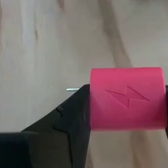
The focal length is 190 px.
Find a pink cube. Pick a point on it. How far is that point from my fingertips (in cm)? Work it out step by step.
Where the fingertips would meet: pixel (129, 94), depth ≈ 10.9 cm
Pink cube: pixel (128, 98), depth ≈ 9.4 cm
Forward = object depth - fingertip depth = 9.4 - 10.9 = -1.5 cm
Right of the fingertips ≈ -0.2 cm
Down from the fingertips ≈ 0.0 cm
Total distance = √(forward² + right² + down²) = √((-1.5)² + (-0.2)² + 0.0²) = 1.5 cm
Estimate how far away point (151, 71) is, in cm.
9.9
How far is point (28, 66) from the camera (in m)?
0.168
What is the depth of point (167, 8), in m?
0.168
